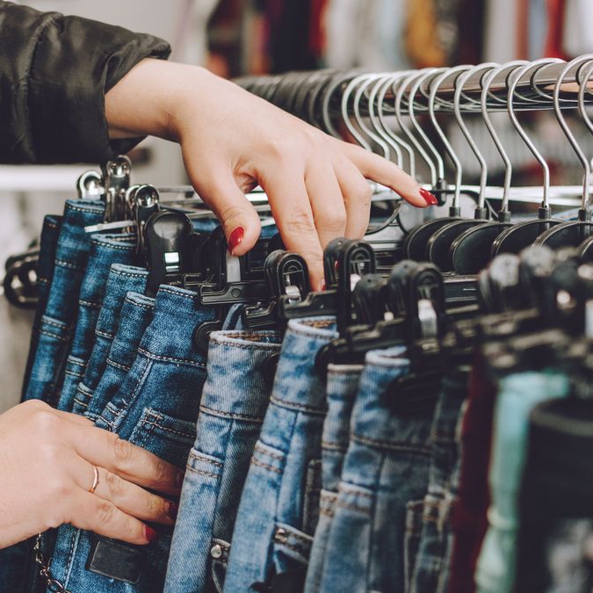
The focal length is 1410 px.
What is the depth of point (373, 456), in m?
0.696
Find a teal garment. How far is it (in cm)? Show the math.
Location: (509, 472)
Endpoints: (488, 592), (528, 372)
Apparent size = √((528 - 488)² + (592 - 372)²) = 224 px
Real size ≈ 9.6 cm
Depth = focal length × real size / apparent size = 1410 × 9.6 / 224 = 60.4 cm
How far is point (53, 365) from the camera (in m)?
1.002
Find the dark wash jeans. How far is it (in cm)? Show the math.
Location: (152, 430)
Endpoints: (101, 589), (188, 290)
Apparent size = √((188 - 101)² + (589 - 290)²) = 311 px
Real size ≈ 18.8 cm
Depth = focal length × real size / apparent size = 1410 × 18.8 / 311 = 85.2 cm
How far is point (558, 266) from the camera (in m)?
0.635
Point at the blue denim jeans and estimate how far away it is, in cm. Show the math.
Location: (53, 351)
Endpoints: (9, 592), (78, 203)
Apparent size = √((78 - 9)² + (592 - 203)²) = 395 px
Real size ≈ 28.2 cm
Depth = focal length × real size / apparent size = 1410 × 28.2 / 395 = 100.7 cm
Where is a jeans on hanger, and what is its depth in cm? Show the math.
Location: (440, 483)
Endpoints: (423, 591), (457, 369)
Apparent size = √((457 - 423)² + (591 - 369)²) = 225 px
Real size ≈ 10.7 cm
Depth = focal length × real size / apparent size = 1410 × 10.7 / 225 = 67.1 cm
